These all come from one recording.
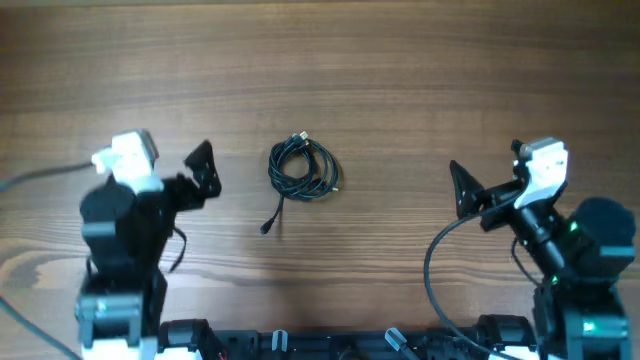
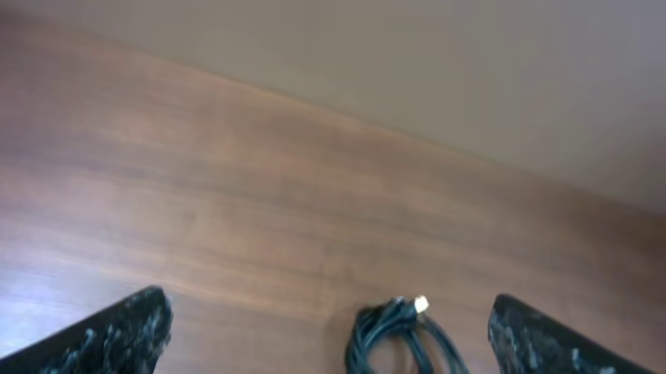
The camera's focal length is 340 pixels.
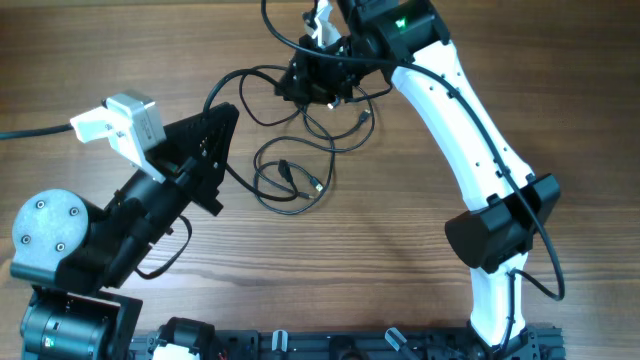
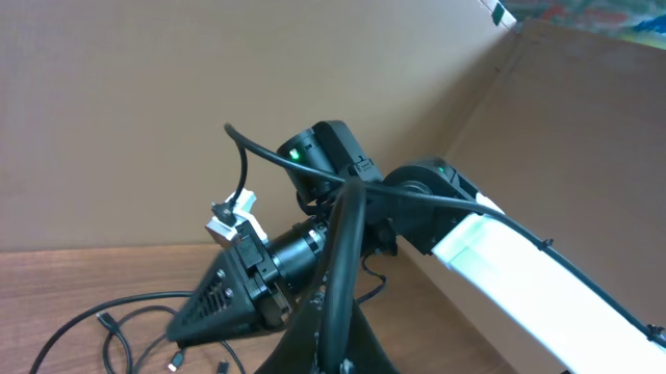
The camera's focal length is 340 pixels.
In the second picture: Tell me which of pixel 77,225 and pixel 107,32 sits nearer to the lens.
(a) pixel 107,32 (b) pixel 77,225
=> (b)
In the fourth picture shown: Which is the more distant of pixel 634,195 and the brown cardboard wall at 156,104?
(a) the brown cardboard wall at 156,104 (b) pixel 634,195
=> (b)
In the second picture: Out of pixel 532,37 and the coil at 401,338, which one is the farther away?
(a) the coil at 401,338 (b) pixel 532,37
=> (b)
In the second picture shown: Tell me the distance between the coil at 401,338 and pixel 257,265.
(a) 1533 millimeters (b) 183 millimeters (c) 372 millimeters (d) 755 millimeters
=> (b)
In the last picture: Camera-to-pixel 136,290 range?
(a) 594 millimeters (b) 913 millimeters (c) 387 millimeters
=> (a)
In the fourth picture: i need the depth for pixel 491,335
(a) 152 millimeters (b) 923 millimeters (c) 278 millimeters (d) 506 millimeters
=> (b)
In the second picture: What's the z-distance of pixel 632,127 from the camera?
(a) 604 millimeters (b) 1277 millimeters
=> (a)
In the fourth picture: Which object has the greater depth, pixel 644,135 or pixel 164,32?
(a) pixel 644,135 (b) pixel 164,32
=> (a)
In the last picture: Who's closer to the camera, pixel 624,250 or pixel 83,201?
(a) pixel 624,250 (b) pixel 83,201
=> (b)
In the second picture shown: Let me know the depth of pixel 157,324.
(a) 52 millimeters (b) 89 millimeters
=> (b)
